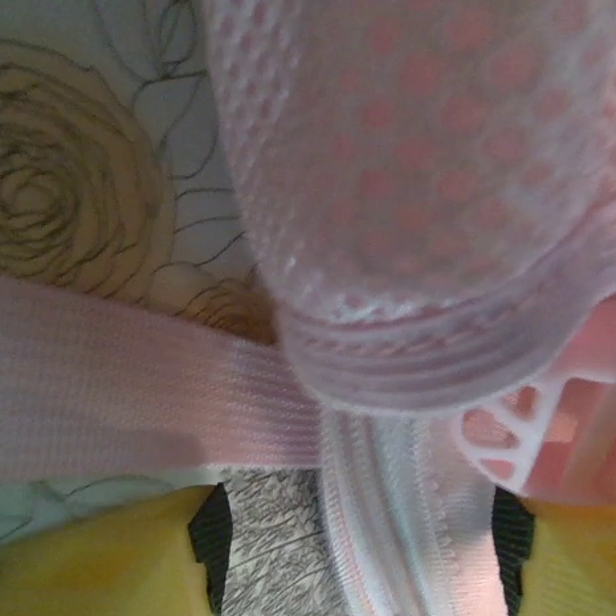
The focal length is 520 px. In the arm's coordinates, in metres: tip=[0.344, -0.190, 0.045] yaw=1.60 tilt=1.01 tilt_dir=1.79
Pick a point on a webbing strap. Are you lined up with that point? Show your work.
Webbing strap: pixel (85, 384)
Spot straight below the gripper: (251, 463)
Offset right in the image ≈ -0.031 m
Offset up in the image ≈ 0.029 m
Image right, in the arm's axes = (cos(yaw), sin(yaw)) = (cos(1.60), sin(1.60)) = (-0.029, 1.000)
Image up, in the arm's axes = (-sin(yaw), cos(yaw)) = (-1.000, -0.029)
Move = offset right * image right + offset up * image up = -0.031 * (-0.029, 1.000) + 0.029 * (-1.000, -0.029) = (-0.028, -0.032) m
Target = tip + move = (0.344, -0.190) + (-0.028, -0.032) = (0.316, -0.222) m
Length of the move = sqrt((-0.028)^2 + (-0.032)^2) = 0.043 m
Lined up (within 0.02 m)? 0.043 >= 0.02, so no
